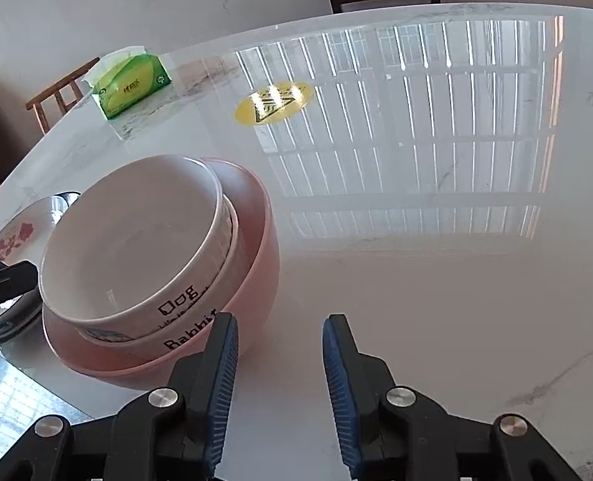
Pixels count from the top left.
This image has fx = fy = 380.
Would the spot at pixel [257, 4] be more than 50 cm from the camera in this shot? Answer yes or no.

yes

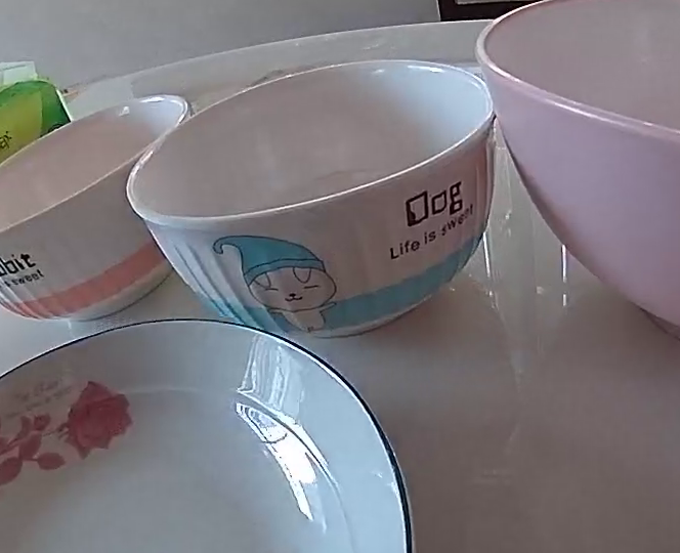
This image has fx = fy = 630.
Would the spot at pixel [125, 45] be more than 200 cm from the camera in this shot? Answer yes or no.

no

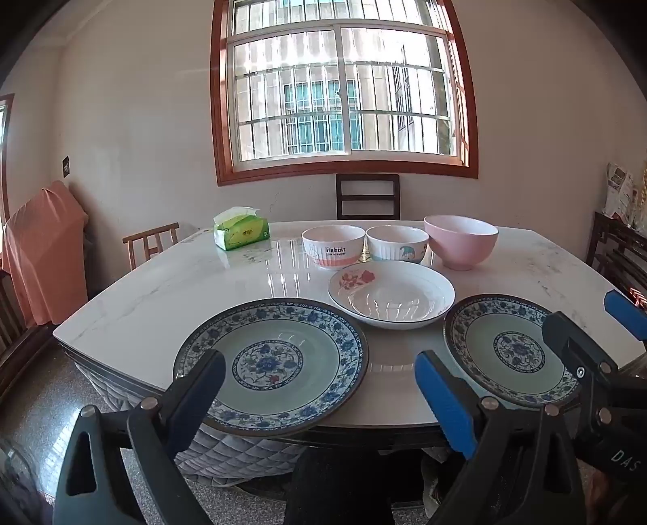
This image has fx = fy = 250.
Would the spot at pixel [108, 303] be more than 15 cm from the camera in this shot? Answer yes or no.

yes

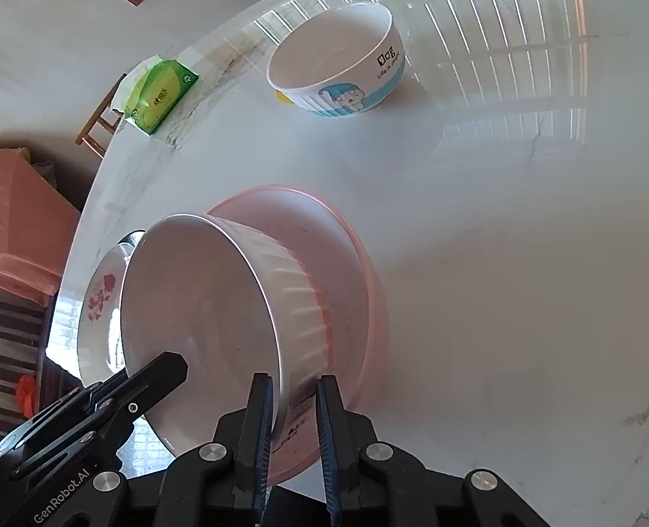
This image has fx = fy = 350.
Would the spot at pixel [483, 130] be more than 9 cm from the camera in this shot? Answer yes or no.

yes

